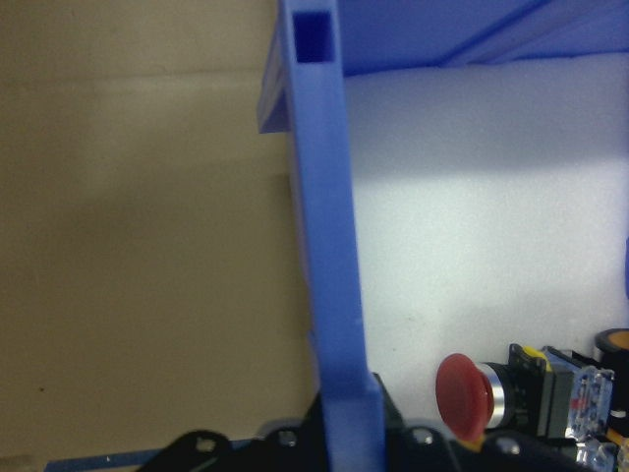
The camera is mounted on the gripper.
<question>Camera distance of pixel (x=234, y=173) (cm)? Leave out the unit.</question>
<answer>28.8</answer>
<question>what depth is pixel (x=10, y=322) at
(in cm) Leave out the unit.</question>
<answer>28.7</answer>
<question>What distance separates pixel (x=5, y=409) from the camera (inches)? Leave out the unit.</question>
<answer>11.5</answer>
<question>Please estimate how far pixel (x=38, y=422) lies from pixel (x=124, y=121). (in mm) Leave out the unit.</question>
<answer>203</answer>
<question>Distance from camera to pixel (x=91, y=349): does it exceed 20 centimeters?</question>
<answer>Yes</answer>
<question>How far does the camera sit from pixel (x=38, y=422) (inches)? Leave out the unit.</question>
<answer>11.6</answer>
